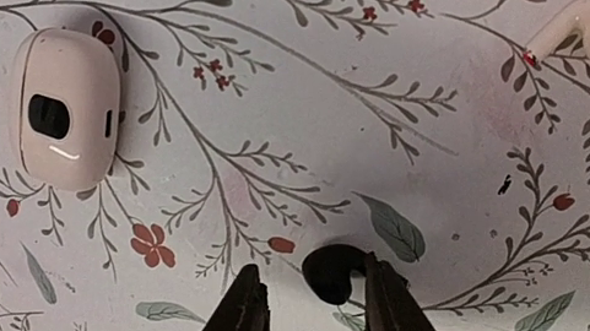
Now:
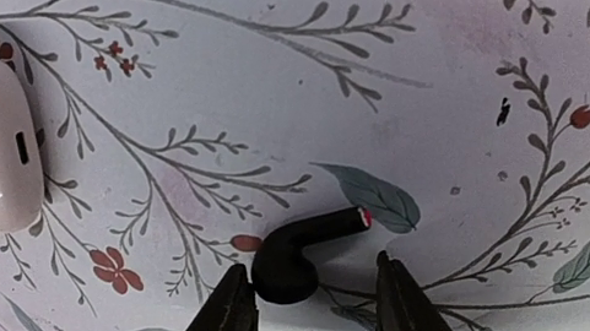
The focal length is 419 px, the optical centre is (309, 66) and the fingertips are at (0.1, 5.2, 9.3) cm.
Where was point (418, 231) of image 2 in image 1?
[420, 263]
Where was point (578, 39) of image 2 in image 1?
[572, 143]
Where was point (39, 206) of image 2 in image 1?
[103, 176]
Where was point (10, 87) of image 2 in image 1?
[111, 70]
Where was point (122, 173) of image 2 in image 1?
[190, 166]
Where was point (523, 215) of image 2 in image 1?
[502, 268]
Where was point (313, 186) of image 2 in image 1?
[349, 211]
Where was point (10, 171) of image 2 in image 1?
[94, 140]
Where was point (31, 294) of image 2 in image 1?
[54, 250]
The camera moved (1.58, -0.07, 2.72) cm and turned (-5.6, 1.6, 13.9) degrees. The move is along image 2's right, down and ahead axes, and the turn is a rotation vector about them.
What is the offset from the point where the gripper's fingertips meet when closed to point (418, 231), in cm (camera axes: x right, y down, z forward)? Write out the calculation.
In image 1: (420, 263)
Lens distortion: too large to triangulate
Depth by eye ≈ 9.1 cm
Right of the camera ≈ 2.6 cm
Down from the camera ≈ 3.9 cm
From the fingertips = (right, down, depth) − fingertips = (2.6, 3.9, 9.1) − (0.1, 5.2, 9.3) = (2.5, -1.3, -0.2) cm
If I closed now, would that point be between the fingertips? maybe
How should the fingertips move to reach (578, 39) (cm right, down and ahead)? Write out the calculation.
In image 1: (572, 143)
Lens distortion: too large to triangulate
Depth by eye ≈ 7.9 cm
Right of the camera ≈ 5.9 cm
Down from the camera ≈ -0.6 cm
From the fingertips = (right, down, depth) − fingertips = (5.9, -0.6, 7.9) − (0.1, 5.2, 9.3) = (5.8, -5.8, -1.4) cm
If I closed now, would that point be between the fingertips? no
